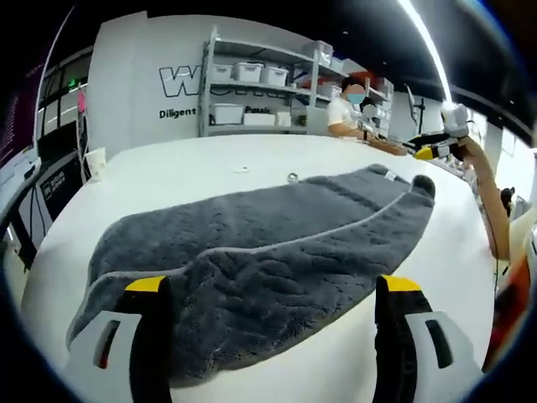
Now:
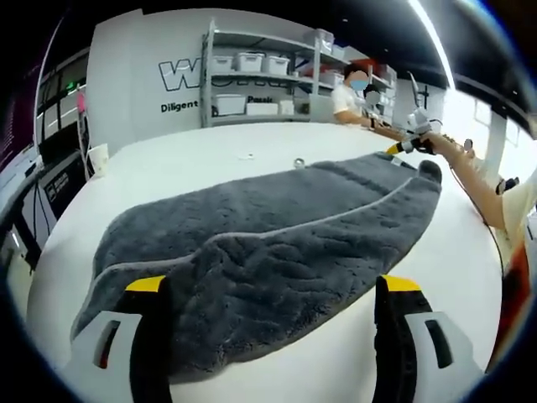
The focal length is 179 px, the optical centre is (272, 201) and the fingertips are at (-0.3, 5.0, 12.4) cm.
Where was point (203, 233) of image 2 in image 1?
[195, 247]
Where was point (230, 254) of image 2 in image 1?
[222, 269]
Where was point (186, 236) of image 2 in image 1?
[180, 248]
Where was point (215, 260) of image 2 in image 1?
[207, 274]
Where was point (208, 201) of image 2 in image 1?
[201, 214]
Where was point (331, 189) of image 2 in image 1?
[322, 205]
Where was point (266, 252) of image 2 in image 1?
[257, 267]
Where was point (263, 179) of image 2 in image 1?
[257, 193]
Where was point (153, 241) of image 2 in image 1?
[147, 251]
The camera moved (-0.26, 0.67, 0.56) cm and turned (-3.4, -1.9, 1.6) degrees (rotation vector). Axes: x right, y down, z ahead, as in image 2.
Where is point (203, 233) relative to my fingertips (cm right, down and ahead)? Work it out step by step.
Match in image 1: (195, 247)
Lens distortion: small
Without the rotation = (195, 247) rotated by (3.4, 1.9, -1.6) degrees = (204, 237)
Shift in y = 237 - 233 = 4 px, too small to triangulate
Depth ~ 16.9 cm
Right of the camera ~ -6.9 cm
Down from the camera ~ 3.2 cm
Offset = (right, down, depth) - fingertips = (-6.9, 3.2, 16.9) - (-0.3, 5.0, 12.4) = (-6.6, -1.8, 4.5) cm
Between the fingers? no
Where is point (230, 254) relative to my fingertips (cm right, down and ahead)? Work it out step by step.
Match in image 1: (222, 269)
Lens distortion: small
Without the rotation = (222, 269) rotated by (3.4, 1.9, -1.6) degrees = (231, 258)
Shift in y = 258 - 254 = 4 px, too small to triangulate
Depth ~ 14.7 cm
Right of the camera ~ -3.6 cm
Down from the camera ~ 4.6 cm
Offset = (right, down, depth) - fingertips = (-3.6, 4.6, 14.7) - (-0.3, 5.0, 12.4) = (-3.3, -0.4, 2.3) cm
Between the fingers? no
